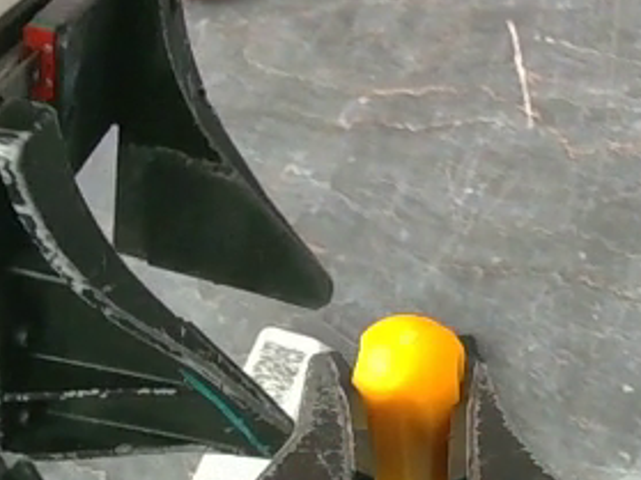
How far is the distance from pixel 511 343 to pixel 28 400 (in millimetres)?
196

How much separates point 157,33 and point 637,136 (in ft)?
0.702

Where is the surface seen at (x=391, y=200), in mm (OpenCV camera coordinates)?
(35, -19, 437)

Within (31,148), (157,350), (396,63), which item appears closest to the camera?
(31,148)

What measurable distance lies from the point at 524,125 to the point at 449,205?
52 millimetres

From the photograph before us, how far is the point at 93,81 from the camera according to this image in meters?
0.264

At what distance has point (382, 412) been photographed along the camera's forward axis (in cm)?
12.5

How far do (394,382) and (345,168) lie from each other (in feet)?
1.128

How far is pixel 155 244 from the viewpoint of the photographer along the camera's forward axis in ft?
1.044

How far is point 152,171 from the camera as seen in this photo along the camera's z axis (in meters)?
0.302

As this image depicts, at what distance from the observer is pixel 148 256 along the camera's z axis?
32.1cm

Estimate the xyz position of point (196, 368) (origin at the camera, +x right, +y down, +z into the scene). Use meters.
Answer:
(-0.032, 0.034, 0.241)

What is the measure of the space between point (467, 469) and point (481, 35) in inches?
15.01

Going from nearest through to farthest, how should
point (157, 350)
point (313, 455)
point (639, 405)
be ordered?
point (313, 455), point (157, 350), point (639, 405)

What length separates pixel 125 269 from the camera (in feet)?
0.760

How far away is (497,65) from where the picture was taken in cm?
44.1

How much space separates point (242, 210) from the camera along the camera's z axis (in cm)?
30.3

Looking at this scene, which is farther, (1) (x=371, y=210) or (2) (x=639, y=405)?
(1) (x=371, y=210)

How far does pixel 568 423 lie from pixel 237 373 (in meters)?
0.152

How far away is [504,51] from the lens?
44.3 centimetres

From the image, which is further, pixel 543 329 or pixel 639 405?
pixel 543 329

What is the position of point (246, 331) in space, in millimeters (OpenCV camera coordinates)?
(-35, 45, 447)

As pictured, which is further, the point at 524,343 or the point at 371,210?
the point at 371,210
